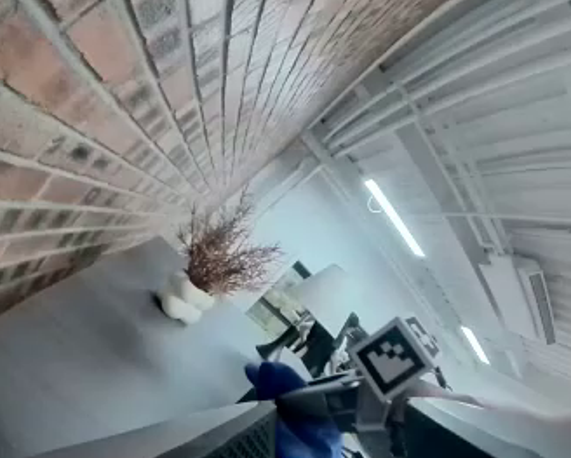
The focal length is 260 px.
> What's the 3D distance the surface at 298,103 to the surface at 279,307?
(A) 3.34 metres (B) 0.58 metres (C) 1.04 metres (D) 1.86 metres
(A)
> What is the depth value of the surface at 187,380?
(A) 0.58 metres (B) 0.94 metres (C) 0.36 metres (D) 1.51 metres
(C)
> How far away from the viewer does the surface at 298,103 sit?
(A) 3.26 metres (B) 2.08 metres (C) 0.84 metres (D) 1.32 metres
(D)
> Is the distance from the camera to the surface at 117,387 greater than the distance to the surface at 458,350?
(A) No (B) Yes
(A)
> Please report the distance between the lens and the surface at 279,307.
(A) 2.18 metres (B) 4.07 metres
(B)
> Looking at this photo, what's the depth of the surface at 470,244?
(A) 4.29 metres (B) 7.39 metres (C) 2.48 metres
(C)
> Let me check the distance from the surface at 187,380 to the surface at 458,350.
(A) 19.91 metres (B) 10.14 metres (C) 5.16 metres
(C)
> Could you work out the distance between the surface at 470,244 and the surface at 117,387?
(A) 3.17 metres (B) 0.67 metres (C) 1.45 metres (D) 6.92 metres
(A)
